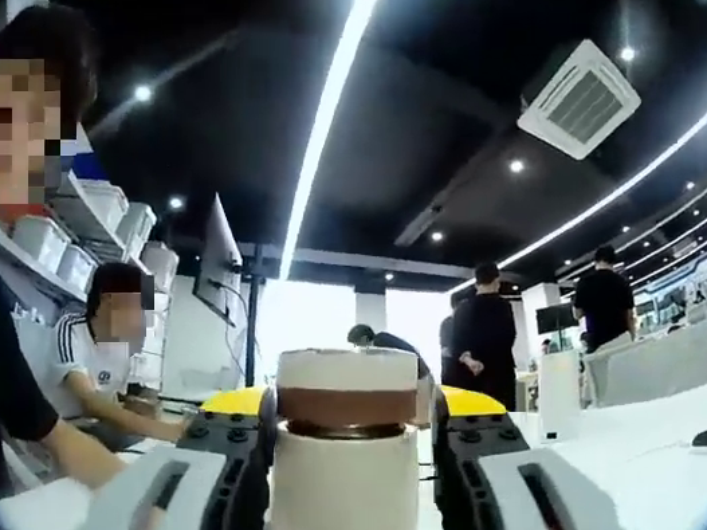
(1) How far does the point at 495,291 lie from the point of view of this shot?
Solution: 181.7 centimeters
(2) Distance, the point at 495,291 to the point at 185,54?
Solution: 289.5 centimeters
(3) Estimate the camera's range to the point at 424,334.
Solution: 488.7 centimeters
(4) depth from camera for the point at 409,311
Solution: 504.1 centimeters
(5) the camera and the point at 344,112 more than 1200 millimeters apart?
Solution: yes
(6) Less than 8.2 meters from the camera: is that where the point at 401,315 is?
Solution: yes
